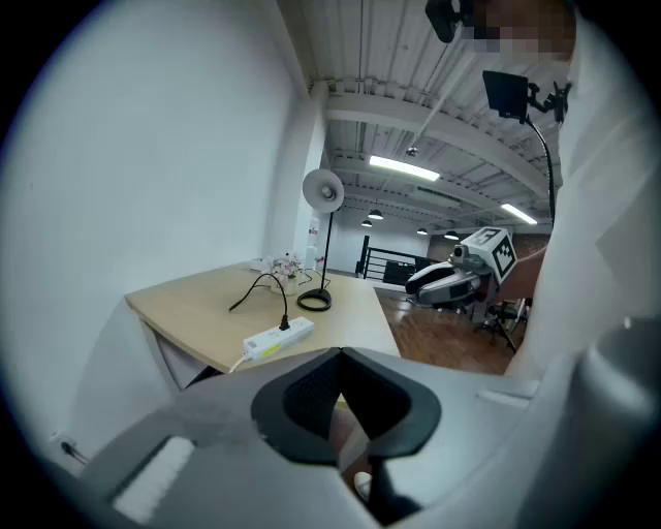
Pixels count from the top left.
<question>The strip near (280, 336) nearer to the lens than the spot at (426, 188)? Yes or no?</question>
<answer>Yes.</answer>
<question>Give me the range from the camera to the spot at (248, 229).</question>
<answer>106.4 centimetres.</answer>
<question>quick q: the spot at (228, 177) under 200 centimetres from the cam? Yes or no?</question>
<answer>Yes.</answer>
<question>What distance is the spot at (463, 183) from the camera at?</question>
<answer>257.4 centimetres.</answer>
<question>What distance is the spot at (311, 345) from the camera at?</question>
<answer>36.2 centimetres.</answer>
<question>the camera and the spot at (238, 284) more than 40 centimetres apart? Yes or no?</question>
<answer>Yes.</answer>
